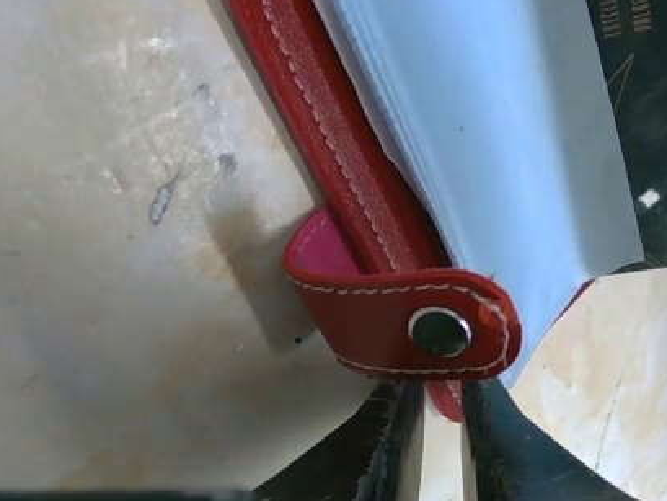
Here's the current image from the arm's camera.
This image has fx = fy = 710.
1. Estimate how far from the lens the spot at pixel x=256, y=188 is. A rough figure will do. Reply in plain English.
Looking through the camera, the spot at pixel x=256, y=188 is about 125 millimetres away.
2. Compute the depth of the spot at pixel x=121, y=41 in camera coordinates. A rough figure will do. Reply in plain English.
From the lens, the spot at pixel x=121, y=41 is about 109 millimetres away.
3. Judging by depth only, is the spot at pixel x=538, y=416 nearer to the viewer than the spot at pixel x=220, y=221? True or false?
false
4. For this image, is the spot at pixel x=232, y=131 less than 300 millimetres away from the camera? True or false?
true
5. How far does the spot at pixel x=416, y=392 lie from the point of view of this shot? A rough figure will do. Reply in plain English.
From the viewpoint of this photo, the spot at pixel x=416, y=392 is 132 millimetres away.
6. distance from camera to the spot at pixel x=418, y=230? A rough figure will do. Reply in plain English.
The depth at the spot at pixel x=418, y=230 is 133 millimetres.
